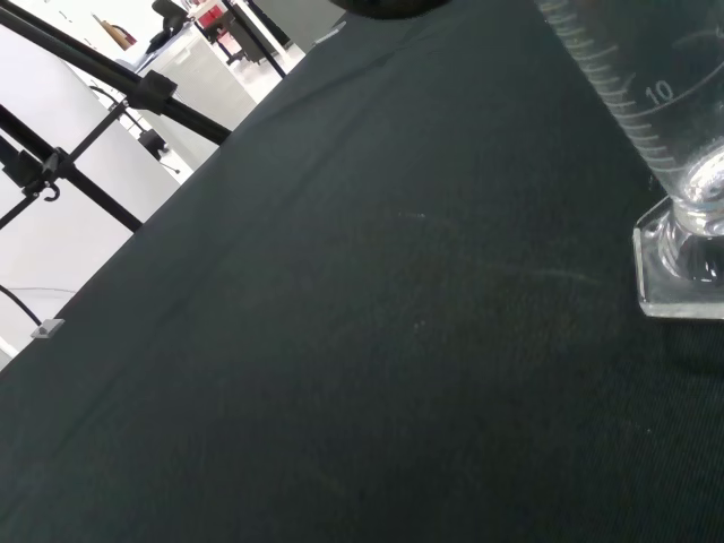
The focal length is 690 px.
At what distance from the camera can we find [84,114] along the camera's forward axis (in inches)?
79.11

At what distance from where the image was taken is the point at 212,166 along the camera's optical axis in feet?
2.052

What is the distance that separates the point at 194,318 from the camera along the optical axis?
35.9 cm

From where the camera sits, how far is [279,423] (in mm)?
232

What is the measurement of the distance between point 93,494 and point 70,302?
320 millimetres

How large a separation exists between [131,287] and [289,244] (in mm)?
183

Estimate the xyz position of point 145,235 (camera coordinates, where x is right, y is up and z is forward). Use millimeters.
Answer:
(-184, 31, 581)

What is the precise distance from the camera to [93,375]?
0.393m

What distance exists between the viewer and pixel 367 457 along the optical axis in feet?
0.625

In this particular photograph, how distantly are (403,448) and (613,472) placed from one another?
2.35 inches

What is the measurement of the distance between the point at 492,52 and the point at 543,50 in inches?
1.93

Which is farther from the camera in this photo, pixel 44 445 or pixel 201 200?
pixel 201 200

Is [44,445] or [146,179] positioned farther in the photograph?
[146,179]

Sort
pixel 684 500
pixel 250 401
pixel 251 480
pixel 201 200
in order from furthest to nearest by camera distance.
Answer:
pixel 201 200 → pixel 250 401 → pixel 251 480 → pixel 684 500

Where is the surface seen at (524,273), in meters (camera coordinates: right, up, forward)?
(0.048, 0.000, 0.208)

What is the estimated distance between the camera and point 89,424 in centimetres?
33.9

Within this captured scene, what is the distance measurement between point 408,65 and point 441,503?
356 millimetres

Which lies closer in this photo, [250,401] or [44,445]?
[250,401]

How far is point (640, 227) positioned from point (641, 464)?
0.245 feet

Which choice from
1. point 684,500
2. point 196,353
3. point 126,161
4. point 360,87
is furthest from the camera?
point 126,161

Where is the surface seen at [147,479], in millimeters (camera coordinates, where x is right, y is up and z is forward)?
(-81, -78, 261)

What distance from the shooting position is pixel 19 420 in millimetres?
417

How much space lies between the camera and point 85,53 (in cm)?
67.4
